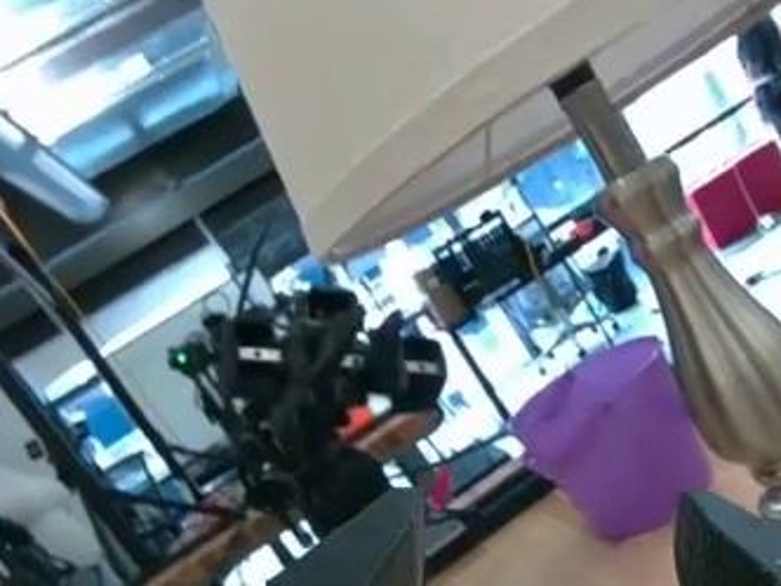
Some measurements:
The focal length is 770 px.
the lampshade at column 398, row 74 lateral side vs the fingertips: left
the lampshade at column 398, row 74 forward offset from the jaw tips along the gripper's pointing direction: 146 millimeters
